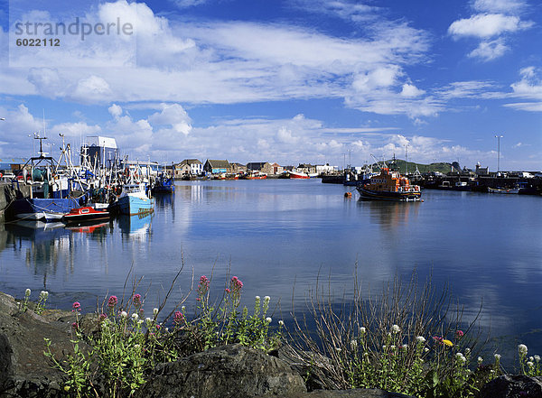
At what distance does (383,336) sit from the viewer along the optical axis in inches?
237

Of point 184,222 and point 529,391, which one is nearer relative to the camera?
point 529,391

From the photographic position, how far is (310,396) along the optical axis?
4301 mm

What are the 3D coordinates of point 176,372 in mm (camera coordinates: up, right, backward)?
(-1824, -993, -4676)

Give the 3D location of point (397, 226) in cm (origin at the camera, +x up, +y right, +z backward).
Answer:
(-260, 1172, -4134)

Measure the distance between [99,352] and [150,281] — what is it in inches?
559

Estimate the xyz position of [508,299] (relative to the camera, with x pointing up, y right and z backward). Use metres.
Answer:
(-3.71, 8.78, -16.47)

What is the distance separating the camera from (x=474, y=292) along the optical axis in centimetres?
1727

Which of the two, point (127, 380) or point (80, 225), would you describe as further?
point (80, 225)

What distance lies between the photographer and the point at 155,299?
1527 cm

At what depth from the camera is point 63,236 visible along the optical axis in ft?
109

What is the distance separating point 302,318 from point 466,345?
446cm

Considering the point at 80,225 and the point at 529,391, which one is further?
the point at 80,225

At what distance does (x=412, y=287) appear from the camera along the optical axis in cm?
1691

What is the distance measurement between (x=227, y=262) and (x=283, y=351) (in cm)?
1657

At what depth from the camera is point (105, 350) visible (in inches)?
191

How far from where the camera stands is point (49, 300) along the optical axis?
1533 centimetres

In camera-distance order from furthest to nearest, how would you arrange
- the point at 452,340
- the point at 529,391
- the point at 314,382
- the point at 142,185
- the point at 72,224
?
the point at 142,185
the point at 72,224
the point at 452,340
the point at 314,382
the point at 529,391

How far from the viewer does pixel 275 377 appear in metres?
4.59

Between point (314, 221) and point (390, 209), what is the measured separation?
64.7 ft

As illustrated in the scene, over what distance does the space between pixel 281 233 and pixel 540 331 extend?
23502 millimetres

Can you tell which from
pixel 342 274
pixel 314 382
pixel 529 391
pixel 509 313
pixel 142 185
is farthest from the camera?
pixel 142 185

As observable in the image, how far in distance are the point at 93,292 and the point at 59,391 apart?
12.8 metres
